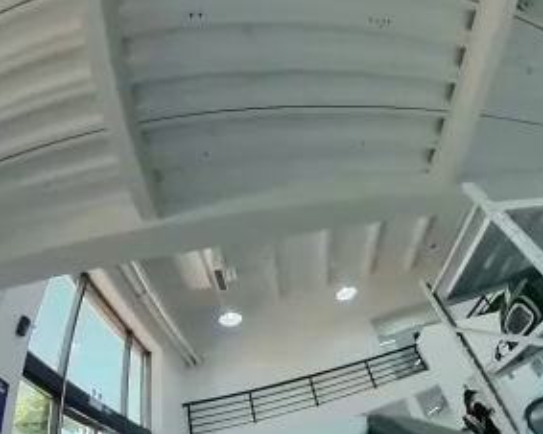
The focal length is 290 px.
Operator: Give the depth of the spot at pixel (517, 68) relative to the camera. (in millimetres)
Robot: 1489 millimetres
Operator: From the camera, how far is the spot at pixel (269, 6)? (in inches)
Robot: 50.9 inches
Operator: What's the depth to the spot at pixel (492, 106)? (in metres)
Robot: 1.672 metres
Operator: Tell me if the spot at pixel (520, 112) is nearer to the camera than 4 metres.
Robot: yes
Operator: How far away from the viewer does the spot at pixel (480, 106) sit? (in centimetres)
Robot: 150.4 centimetres
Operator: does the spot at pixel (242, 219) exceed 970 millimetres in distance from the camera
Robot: yes
